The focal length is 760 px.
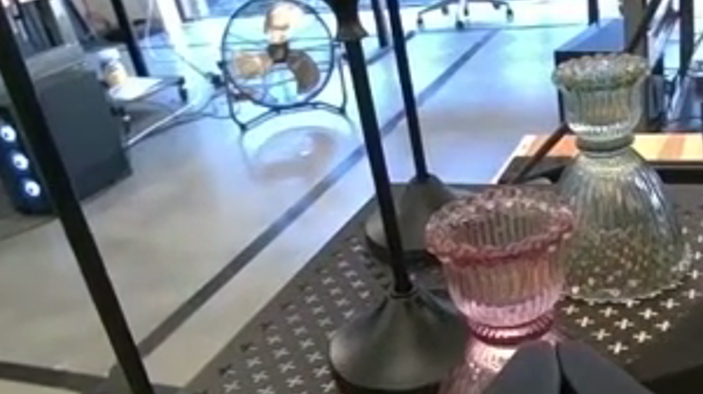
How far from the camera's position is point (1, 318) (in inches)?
104.21

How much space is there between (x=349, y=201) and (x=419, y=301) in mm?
2658

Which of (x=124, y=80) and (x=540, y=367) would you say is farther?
(x=124, y=80)

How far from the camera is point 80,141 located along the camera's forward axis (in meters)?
3.44

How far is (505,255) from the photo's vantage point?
187 mm

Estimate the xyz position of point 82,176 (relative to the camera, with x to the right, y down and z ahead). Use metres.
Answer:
(-1.106, -0.080, 3.450)

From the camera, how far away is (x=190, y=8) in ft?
17.39

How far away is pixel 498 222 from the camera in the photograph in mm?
196

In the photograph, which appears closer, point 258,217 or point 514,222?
point 514,222

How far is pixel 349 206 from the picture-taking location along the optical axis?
292.8 centimetres

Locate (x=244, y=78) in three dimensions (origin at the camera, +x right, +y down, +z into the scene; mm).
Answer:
(-520, -598, 4057)

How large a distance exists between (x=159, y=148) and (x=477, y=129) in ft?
5.33

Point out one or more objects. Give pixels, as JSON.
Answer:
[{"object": "clear glass cup", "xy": [606, 173]}]

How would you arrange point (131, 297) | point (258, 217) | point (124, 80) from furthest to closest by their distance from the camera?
point (124, 80) > point (258, 217) > point (131, 297)

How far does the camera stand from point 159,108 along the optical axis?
4380 millimetres

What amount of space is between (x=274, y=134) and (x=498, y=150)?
1.27 meters

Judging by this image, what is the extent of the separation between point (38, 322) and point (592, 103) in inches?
100.66

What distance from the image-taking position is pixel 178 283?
103.15 inches
